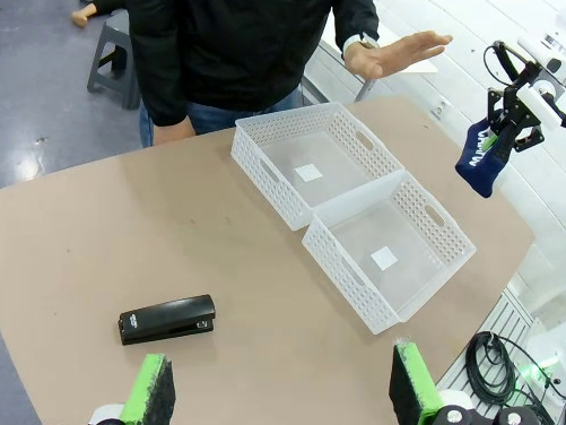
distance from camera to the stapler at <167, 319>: 17.7 inches.
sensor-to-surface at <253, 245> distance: 24.5 inches.
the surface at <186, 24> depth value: 25.7 inches.
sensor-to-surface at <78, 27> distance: 92.4 inches.
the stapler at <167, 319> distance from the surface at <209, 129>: 19.8 inches.
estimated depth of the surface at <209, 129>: 33.5 inches.
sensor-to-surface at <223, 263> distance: 22.9 inches.
